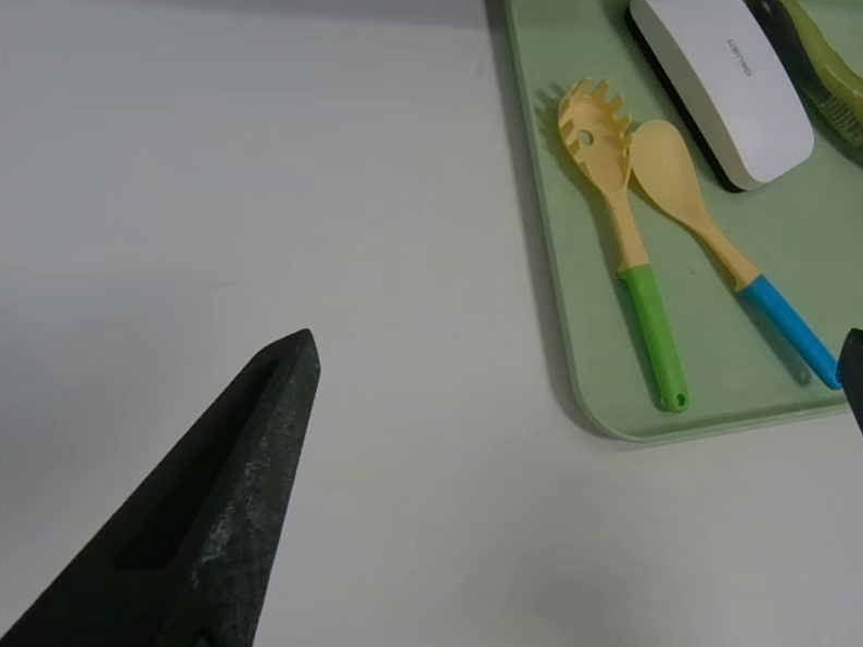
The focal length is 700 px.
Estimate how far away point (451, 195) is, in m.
0.343
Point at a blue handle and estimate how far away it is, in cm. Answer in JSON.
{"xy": [761, 294], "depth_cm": 38.0}
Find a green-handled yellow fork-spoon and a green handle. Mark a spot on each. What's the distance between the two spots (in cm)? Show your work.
Green-handled yellow fork-spoon: at (596, 137), depth ≈ 36.5 cm
Green handle: at (639, 280), depth ≈ 35.4 cm
Offset across the image ≈ 7.9 cm
Depth offset = 36.5 - 35.4 = 1.1 cm
Straight-line distance = √(offset across the image² + depth offset²) = √(7.9² + 1.1²) = 8.0 cm
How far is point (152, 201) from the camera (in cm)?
29.5
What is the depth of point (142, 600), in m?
0.071
